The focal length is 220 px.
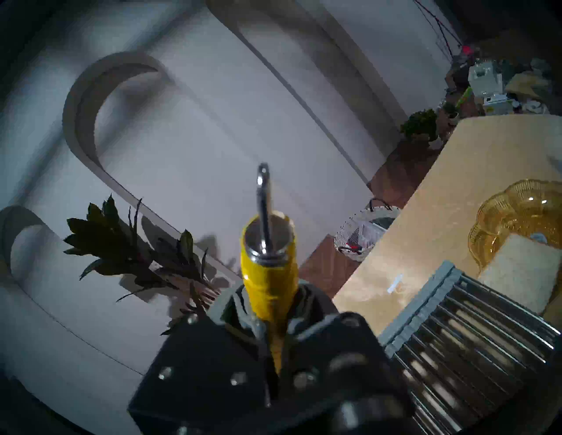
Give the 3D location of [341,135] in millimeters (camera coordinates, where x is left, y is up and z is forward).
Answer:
(-587, 725, 1871)

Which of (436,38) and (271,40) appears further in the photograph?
(436,38)

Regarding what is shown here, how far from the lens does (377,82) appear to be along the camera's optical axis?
1757 millimetres

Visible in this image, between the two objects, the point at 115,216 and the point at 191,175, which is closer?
the point at 115,216

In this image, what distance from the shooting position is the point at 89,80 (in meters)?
1.138

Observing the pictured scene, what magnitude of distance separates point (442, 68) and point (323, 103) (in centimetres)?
197.0

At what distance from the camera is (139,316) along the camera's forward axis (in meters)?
1.541

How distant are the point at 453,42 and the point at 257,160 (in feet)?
11.035

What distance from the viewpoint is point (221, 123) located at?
1.497 m

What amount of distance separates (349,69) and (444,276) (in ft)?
7.020

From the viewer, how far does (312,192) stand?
1.668 metres

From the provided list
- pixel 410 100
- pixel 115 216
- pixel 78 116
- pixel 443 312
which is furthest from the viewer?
pixel 410 100

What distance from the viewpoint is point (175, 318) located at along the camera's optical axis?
1377 millimetres

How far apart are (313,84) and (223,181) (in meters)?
1.116

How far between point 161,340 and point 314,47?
281.1 cm

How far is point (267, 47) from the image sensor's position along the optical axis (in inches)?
60.93

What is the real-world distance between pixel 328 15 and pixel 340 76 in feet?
1.728

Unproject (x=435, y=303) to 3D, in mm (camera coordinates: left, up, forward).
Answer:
(-202, -111, 242)

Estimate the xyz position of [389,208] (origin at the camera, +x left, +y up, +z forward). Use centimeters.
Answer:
(-61.7, 4.1, 113.1)

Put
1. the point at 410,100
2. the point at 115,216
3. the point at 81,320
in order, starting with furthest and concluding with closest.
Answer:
1. the point at 410,100
2. the point at 81,320
3. the point at 115,216

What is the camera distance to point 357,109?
187.9 centimetres

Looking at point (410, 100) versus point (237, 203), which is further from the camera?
point (410, 100)

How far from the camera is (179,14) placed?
3.759 feet
